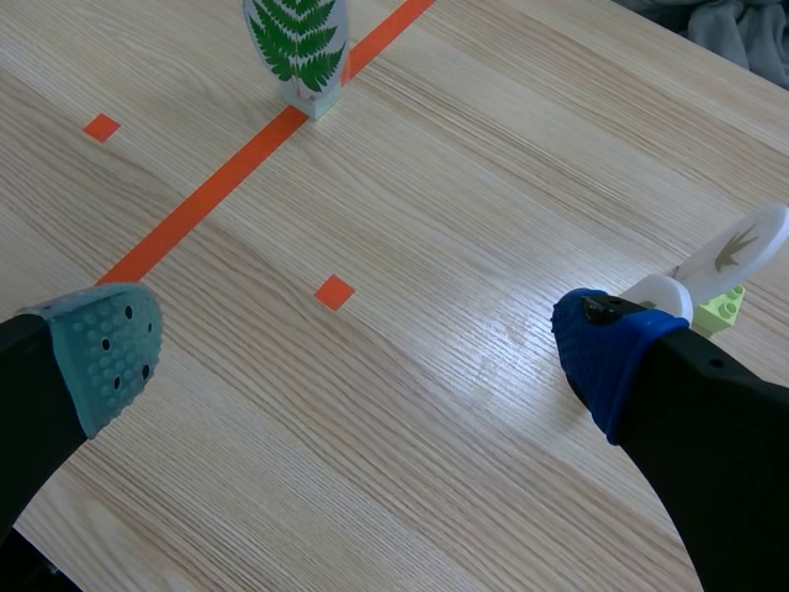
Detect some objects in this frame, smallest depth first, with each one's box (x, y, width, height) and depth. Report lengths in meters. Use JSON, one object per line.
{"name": "white oval leaf cutout", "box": [620, 274, 74, 50], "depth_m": 0.266}
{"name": "white oval leaf cutout", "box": [673, 205, 116, 101], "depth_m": 0.287}
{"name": "green fern leaf cutout", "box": [714, 224, 44, 49], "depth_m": 0.291}
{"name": "green fern leaf cutout", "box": [297, 27, 40, 31], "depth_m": 0.312}
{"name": "white oval leaf cutout", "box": [243, 0, 107, 100], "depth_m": 0.312}
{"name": "light green toy brick", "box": [693, 285, 52, 50], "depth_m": 0.316}
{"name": "green fern leaf cutout", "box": [297, 46, 47, 46], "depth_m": 0.332}
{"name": "green fern leaf cutout", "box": [248, 16, 45, 65], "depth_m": 0.335}

